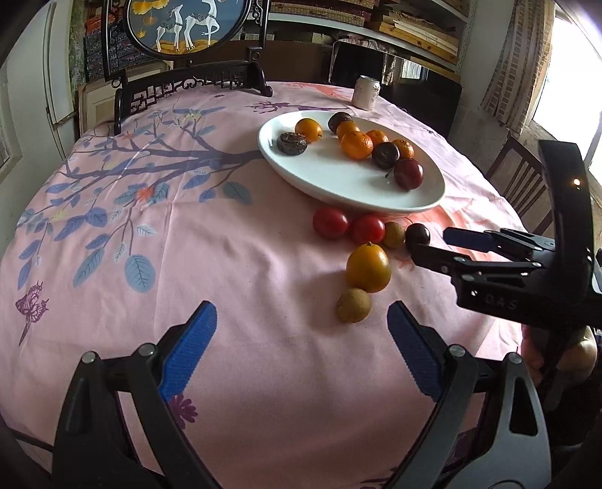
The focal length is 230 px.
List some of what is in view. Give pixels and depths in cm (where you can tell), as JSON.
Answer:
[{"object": "dark plum", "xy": [417, 234], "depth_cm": 19.8}, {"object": "white plate", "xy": [338, 180], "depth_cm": 26.4}, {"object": "wooden chair", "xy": [523, 180]}, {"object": "small brown fruit", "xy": [353, 306], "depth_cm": 14.8}]

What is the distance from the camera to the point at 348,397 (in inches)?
4.70

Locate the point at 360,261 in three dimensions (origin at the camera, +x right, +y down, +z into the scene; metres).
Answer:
(0.042, 0.016, 0.162)

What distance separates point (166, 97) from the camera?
437 mm

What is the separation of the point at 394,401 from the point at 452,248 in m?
0.183

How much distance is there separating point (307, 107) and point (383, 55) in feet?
3.259

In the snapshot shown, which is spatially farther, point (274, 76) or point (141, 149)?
point (274, 76)

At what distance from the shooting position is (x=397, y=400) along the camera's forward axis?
11.8cm

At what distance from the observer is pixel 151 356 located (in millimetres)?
63

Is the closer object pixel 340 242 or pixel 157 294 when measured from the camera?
pixel 157 294

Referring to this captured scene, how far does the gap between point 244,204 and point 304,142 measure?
0.122 m

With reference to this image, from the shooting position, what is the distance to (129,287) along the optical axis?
144mm

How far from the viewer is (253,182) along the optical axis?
248 mm

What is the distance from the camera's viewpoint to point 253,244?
19.2 centimetres

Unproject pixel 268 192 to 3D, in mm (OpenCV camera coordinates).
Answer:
(-35, -49, 239)

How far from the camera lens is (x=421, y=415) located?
108 mm

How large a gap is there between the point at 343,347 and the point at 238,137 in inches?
12.05

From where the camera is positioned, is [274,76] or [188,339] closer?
[188,339]
